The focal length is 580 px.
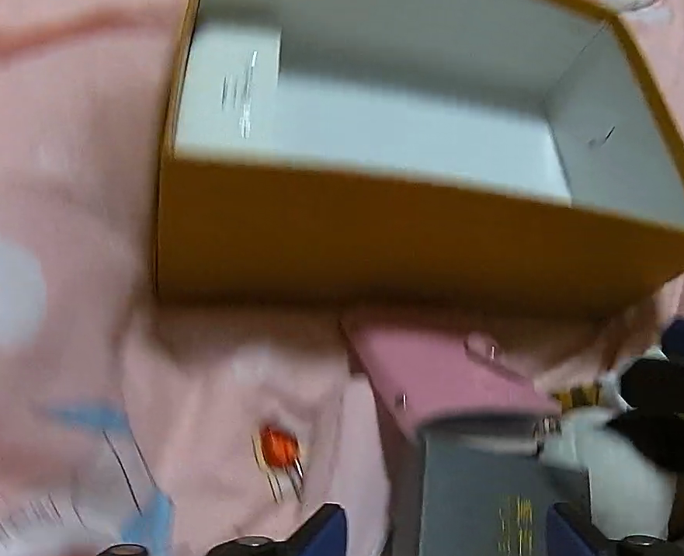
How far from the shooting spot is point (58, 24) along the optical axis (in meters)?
0.280

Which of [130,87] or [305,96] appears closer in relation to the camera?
[130,87]

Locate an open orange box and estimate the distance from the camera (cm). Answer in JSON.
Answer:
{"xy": [412, 241], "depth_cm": 25.0}

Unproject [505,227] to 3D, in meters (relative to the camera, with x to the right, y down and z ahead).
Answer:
(0.070, -0.023, 0.246)

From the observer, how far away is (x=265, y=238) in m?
0.237

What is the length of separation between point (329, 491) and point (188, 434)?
65 millimetres

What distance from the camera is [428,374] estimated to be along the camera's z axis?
0.240m

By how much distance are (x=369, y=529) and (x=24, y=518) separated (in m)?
0.141

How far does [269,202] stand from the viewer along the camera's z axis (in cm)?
21.8

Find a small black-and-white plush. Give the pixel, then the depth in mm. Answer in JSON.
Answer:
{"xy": [623, 472], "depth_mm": 209}

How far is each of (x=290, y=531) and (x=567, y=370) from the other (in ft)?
0.614

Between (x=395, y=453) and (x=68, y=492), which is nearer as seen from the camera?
(x=68, y=492)

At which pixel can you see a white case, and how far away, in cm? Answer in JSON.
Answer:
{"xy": [231, 85], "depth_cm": 33.1}

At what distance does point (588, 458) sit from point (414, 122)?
0.257 metres

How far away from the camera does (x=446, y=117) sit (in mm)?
404

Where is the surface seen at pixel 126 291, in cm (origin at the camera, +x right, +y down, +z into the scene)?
(-8.6, 0.3, 21.9)

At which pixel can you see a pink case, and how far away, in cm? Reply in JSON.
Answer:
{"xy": [452, 388], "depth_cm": 23.2}

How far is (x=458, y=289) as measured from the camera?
29.4 centimetres

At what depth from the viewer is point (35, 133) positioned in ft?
0.659

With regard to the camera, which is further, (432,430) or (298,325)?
(298,325)

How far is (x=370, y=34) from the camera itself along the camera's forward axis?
393mm
